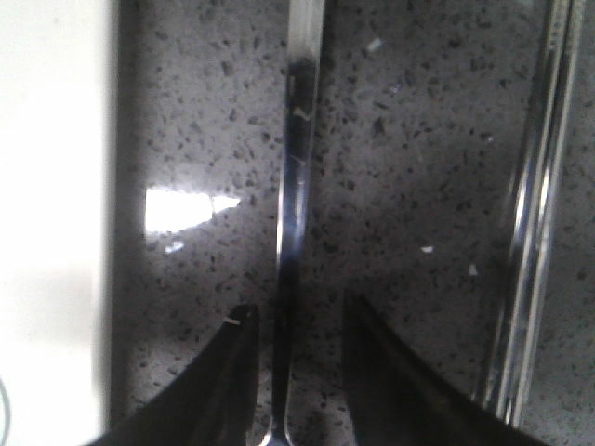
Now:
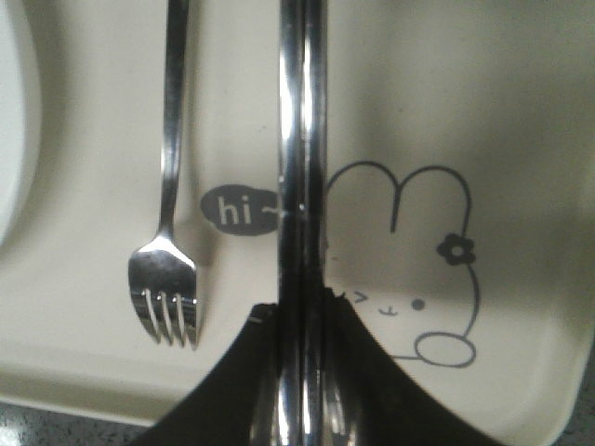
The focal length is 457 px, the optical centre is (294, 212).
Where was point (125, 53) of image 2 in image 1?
out of view
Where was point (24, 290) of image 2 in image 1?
out of view
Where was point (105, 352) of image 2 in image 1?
out of view
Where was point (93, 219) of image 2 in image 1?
out of view
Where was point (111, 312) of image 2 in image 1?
out of view
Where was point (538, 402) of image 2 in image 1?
out of view
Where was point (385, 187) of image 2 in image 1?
out of view
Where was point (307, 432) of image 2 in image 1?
out of view
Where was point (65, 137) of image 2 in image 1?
out of view
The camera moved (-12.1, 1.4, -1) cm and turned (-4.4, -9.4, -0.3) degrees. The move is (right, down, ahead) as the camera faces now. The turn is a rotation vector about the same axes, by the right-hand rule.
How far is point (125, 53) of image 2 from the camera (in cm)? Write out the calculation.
Match in image 1: out of view, so can't triangulate
Estimated depth ~ 15.0 cm
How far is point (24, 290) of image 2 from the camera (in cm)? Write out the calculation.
Match in image 1: out of view, so can't triangulate
Estimated depth ~ 18.3 cm
